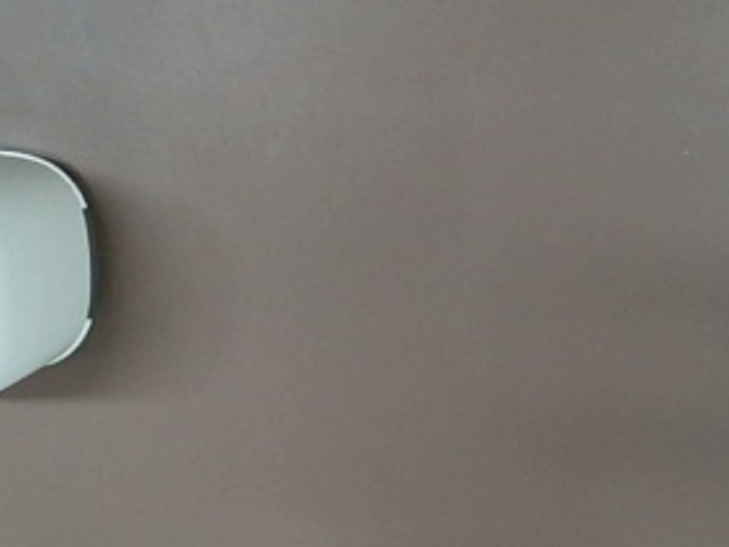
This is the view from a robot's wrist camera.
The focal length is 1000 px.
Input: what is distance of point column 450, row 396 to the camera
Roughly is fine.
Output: ~64 centimeters.
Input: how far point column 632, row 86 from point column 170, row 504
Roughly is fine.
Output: ~40 centimeters.
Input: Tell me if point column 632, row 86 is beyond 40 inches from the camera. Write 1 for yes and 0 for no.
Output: 0
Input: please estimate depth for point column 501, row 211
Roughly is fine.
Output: ~63 centimeters.
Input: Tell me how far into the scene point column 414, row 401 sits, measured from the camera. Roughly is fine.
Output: ~65 centimeters.
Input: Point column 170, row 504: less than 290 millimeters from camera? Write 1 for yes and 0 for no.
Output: 0
